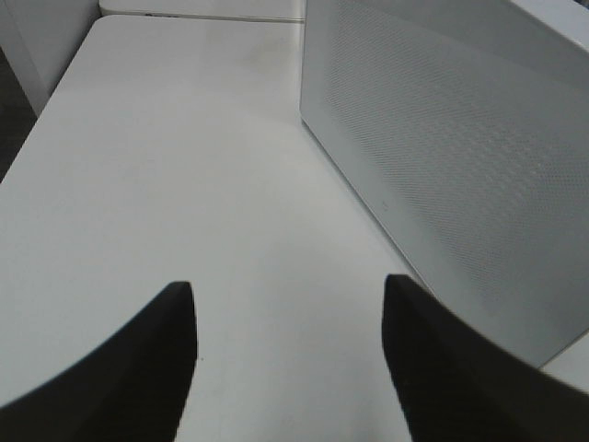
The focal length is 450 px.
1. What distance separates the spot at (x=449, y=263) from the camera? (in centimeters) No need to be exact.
Roughly 36 centimeters.
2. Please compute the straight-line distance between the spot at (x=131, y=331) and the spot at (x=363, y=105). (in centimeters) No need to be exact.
Roughly 35 centimeters.
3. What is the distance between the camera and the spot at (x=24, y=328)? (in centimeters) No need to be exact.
Roughly 37 centimeters.
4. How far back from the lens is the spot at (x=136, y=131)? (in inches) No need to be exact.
Roughly 21 inches.
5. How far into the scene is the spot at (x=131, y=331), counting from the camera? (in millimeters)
Roughly 91 millimeters.
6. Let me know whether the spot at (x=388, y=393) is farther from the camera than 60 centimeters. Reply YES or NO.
NO.
